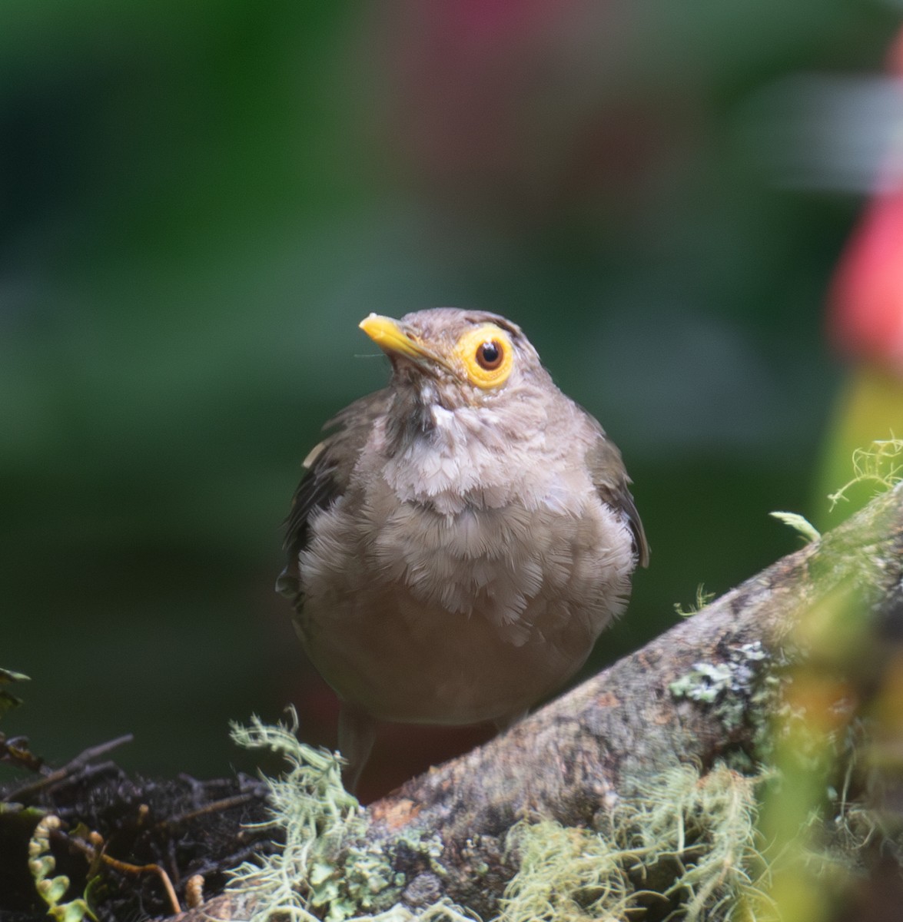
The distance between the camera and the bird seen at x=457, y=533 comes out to 12.7 inches.
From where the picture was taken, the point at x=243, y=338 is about 13.7 inches away.
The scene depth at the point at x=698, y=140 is 13.8 inches.
